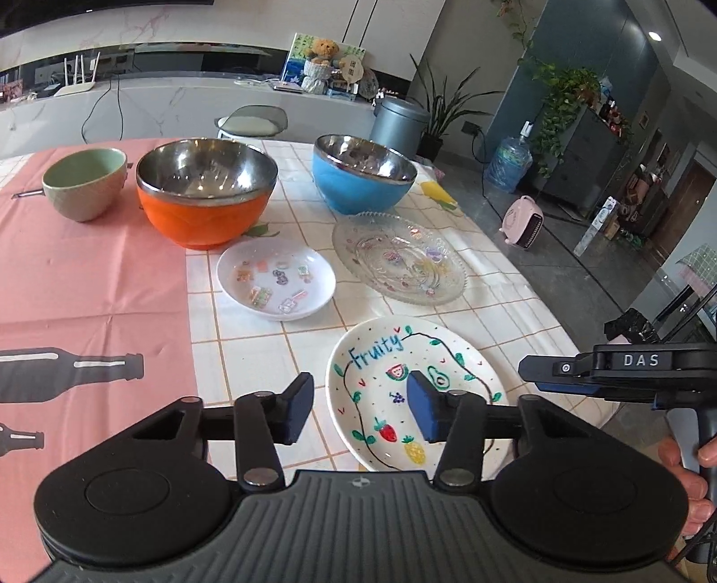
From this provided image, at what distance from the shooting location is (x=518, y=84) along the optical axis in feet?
5.800

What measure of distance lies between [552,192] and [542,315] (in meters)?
2.580

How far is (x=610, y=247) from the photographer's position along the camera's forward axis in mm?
2460

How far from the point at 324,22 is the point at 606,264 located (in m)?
2.416

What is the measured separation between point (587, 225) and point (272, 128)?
116.39 inches

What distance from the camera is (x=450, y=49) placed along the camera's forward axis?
1.504m

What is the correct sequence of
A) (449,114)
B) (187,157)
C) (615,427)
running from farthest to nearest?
(449,114) > (615,427) > (187,157)

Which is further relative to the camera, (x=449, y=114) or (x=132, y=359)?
(x=449, y=114)

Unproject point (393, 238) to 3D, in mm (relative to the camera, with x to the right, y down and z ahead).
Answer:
(38, -69, 371)

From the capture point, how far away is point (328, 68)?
4.265 feet

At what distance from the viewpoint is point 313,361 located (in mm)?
226

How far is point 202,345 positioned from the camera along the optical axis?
20.5cm

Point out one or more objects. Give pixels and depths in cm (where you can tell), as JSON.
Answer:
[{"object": "small white plate", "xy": [276, 285], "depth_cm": 26.1}, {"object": "glass plate", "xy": [399, 258]}, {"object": "Fruity plate", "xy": [417, 359], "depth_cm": 24.9}]

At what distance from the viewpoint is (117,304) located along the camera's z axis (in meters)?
0.200

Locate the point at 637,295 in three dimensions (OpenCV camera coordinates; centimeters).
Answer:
(206.9, -3.0, 185.2)

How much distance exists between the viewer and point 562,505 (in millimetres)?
44

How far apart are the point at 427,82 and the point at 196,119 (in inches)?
50.97

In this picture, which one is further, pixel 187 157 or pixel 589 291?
pixel 589 291
